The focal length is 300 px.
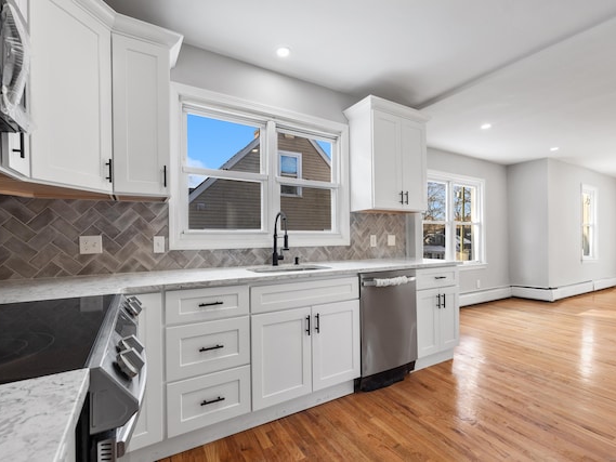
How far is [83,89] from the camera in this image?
1.54 m

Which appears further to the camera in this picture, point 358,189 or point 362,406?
point 358,189

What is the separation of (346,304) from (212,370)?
40.1 inches

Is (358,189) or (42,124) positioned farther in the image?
(358,189)

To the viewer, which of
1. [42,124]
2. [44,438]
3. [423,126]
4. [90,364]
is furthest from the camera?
[423,126]

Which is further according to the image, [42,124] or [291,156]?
[291,156]

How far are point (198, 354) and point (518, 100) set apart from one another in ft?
12.4

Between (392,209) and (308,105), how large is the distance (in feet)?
4.22

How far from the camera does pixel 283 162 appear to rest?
9.22 ft

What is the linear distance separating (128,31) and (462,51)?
94.0 inches

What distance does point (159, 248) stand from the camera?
210 centimetres

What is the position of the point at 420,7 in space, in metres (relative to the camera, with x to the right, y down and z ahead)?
(0.71, -1.42, 1.95)

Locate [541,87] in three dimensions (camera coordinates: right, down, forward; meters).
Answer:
(2.20, -1.36, 2.94)

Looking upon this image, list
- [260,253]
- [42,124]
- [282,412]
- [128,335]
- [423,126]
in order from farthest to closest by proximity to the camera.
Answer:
[423,126] → [260,253] → [282,412] → [42,124] → [128,335]

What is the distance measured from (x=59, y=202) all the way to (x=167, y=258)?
0.72 m

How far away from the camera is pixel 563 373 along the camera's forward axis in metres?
2.66

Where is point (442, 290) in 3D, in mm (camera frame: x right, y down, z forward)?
(1230, 547, 2833)

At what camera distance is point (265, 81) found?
2.62 m

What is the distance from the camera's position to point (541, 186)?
5469 mm

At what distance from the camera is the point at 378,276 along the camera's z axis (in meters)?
2.38

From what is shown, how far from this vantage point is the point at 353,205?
3.07 metres

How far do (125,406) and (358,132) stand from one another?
113 inches

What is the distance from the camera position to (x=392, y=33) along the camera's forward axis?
2.20m
